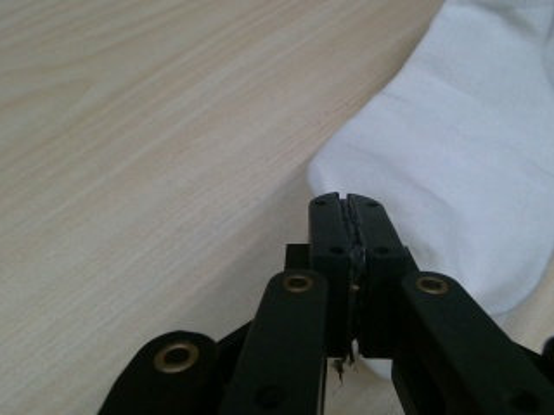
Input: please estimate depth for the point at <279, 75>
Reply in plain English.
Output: Roughly 18.9 centimetres.
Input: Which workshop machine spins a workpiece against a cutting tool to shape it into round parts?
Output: A lathe
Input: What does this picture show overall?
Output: A black gripper is held over a white sock lying on a light wood-grain surface.
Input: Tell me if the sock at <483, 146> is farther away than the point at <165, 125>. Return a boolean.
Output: false
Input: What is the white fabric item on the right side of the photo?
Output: A sock
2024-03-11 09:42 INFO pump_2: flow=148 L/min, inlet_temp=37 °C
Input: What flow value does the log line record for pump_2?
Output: The log line records a flow of 148 L/min.
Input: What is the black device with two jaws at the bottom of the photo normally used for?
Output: Grasping and picking up objects
